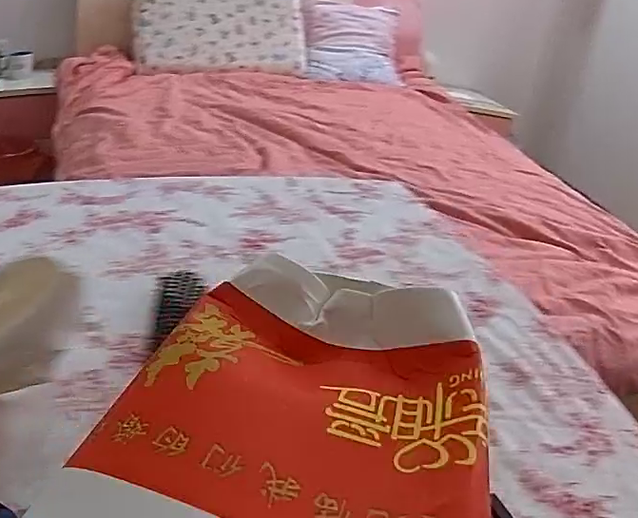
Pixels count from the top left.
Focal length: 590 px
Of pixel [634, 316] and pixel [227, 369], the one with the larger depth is pixel [634, 316].
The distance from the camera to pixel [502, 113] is 2.67 metres.
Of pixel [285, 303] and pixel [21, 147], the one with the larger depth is pixel [21, 147].
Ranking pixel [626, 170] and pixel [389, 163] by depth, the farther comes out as pixel [626, 170].
